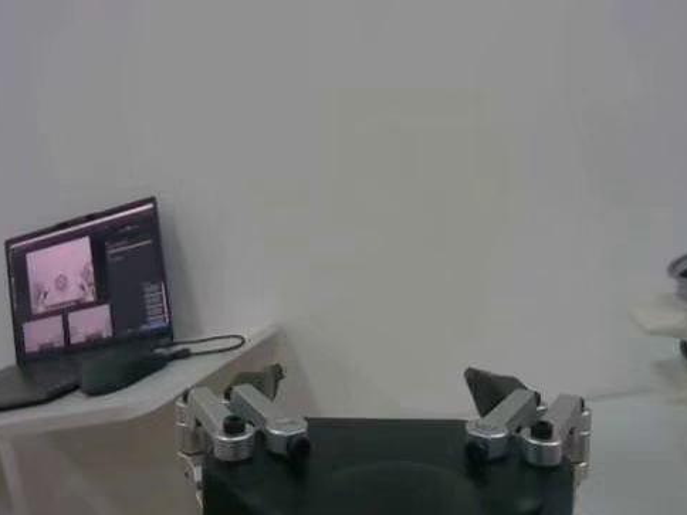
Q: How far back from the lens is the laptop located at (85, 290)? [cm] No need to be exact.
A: 90 cm.
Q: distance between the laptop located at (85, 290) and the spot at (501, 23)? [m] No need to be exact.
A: 0.86 m.
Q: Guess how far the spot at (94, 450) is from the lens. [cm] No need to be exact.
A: 95 cm.
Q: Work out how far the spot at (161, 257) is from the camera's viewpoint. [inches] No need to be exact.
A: 33 in.
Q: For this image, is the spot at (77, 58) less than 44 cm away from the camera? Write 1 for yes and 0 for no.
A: 0
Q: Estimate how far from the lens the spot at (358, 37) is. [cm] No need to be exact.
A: 74 cm.
